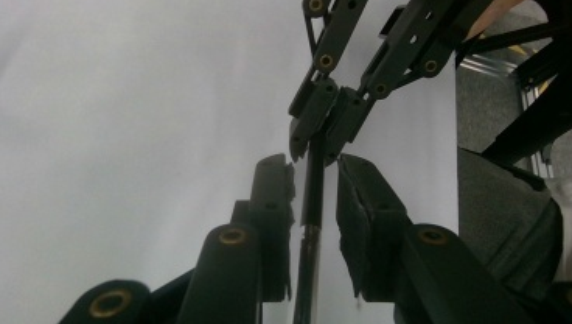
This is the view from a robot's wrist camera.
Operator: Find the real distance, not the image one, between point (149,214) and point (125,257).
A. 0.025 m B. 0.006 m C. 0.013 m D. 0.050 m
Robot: A. 0.025 m
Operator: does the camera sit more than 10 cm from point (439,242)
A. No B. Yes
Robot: A. No
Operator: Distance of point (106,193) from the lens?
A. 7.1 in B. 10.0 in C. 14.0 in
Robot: A. 7.1 in
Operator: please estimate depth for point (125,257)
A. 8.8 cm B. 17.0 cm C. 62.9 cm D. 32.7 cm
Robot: B. 17.0 cm
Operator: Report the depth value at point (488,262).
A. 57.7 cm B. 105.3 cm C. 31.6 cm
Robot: C. 31.6 cm
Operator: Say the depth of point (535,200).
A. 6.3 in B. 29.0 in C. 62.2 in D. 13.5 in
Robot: D. 13.5 in
